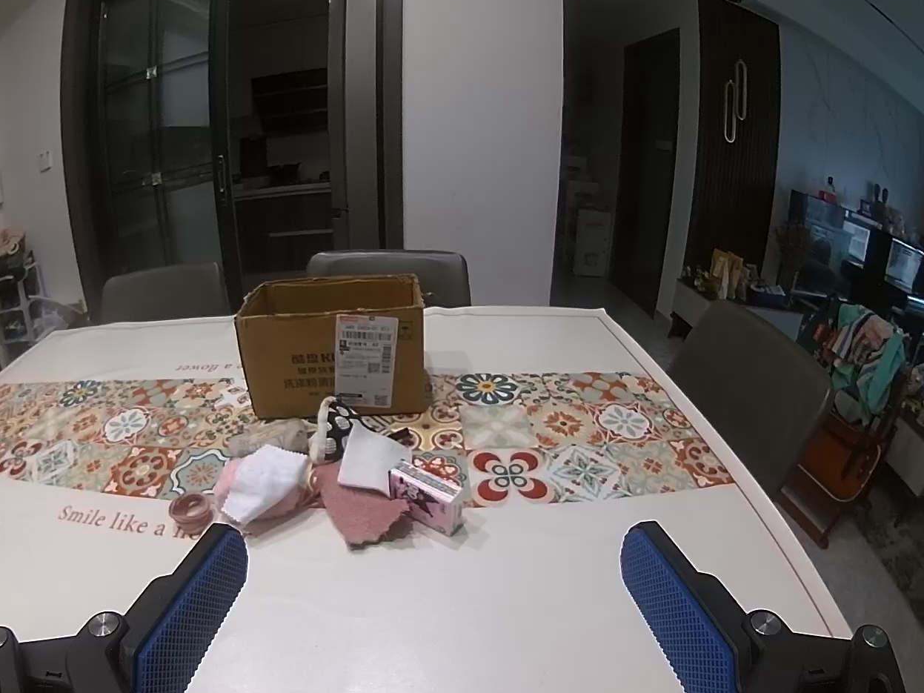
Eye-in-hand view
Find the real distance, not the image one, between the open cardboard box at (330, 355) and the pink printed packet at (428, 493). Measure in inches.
Approximately 9.1 in.
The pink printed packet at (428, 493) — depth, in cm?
Approximately 40.8 cm.
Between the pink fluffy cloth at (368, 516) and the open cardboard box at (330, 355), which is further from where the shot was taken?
The open cardboard box.
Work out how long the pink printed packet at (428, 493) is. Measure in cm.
Approximately 7.6 cm.
